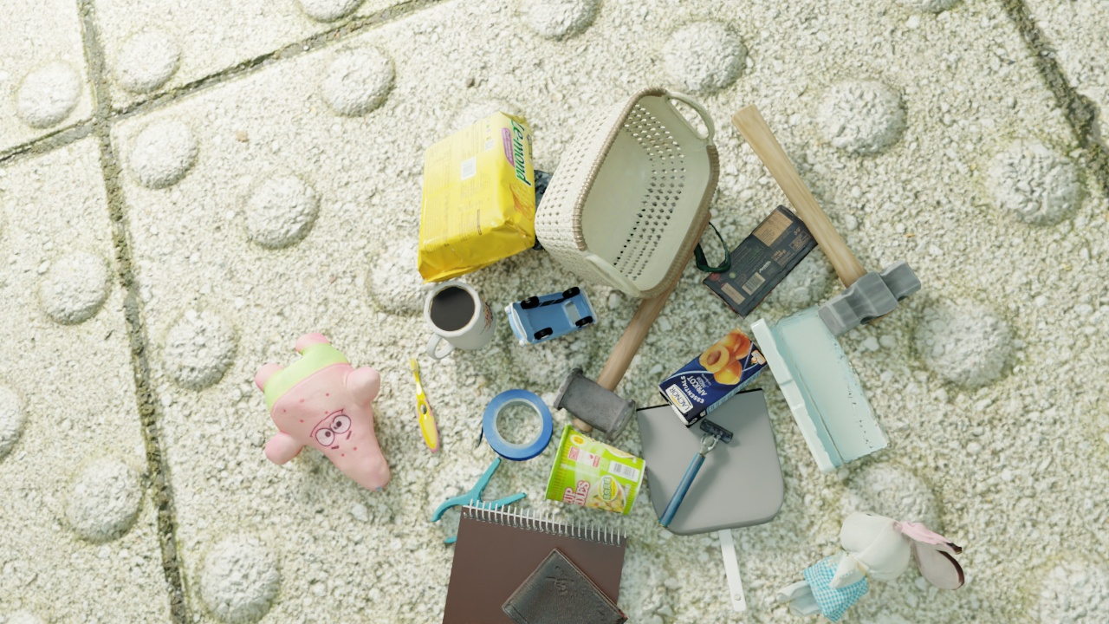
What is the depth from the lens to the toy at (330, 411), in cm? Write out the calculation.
Edges: (261, 366), (384, 486)
True size across the view ≈ 22.9 cm
Apparent size = √((384 - 261)² + (486 - 366)²) = 172 px
Focal length ≈ 800 px
Distance from the camera = focal length × true size / apparent size = 800 × 22.9 / 172 = 106.5 cm
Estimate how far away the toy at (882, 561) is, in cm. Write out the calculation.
Edges: (777, 596), (961, 548)
True size across the view ≈ 22.1 cm
Apparent size = √((961 - 777)² + (596 - 548)²) = 190 px
Distance from the camera = focal length × true size / apparent size = 800 × 22.1 / 190 = 93.1 cm
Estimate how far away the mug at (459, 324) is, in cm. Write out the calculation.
Edges: (445, 281), (444, 357)
True size across the view ≈ 10.1 cm
Apparent size = √((445 - 444)² + (357 - 281)²) = 76 px
Distance from the camera = focal length × true size / apparent size = 800 × 10.1 / 76 = 106.3 cm
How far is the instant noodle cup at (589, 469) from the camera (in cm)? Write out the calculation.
Edges: (554, 460), (640, 485)
True size across the view ≈ 11.1 cm
Apparent size = √((640 - 554)² + (485 - 460)²) = 90 px
Distance from the camera = focal length × true size / apparent size = 800 × 11.1 / 90 = 98.7 cm
